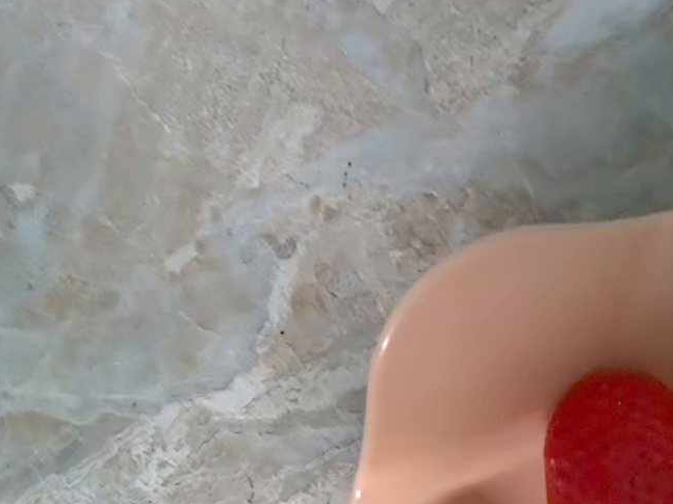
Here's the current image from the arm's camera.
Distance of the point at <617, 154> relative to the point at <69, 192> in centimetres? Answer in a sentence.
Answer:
I'd say 15.4 centimetres.
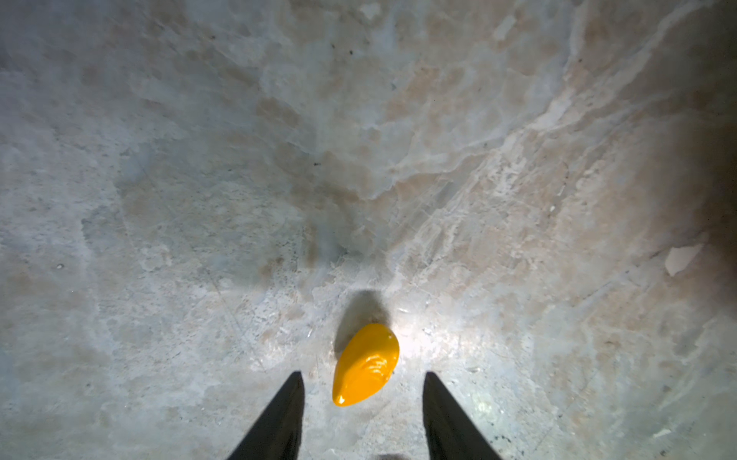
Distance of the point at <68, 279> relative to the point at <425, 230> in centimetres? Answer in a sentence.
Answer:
I'd say 16.1 centimetres.
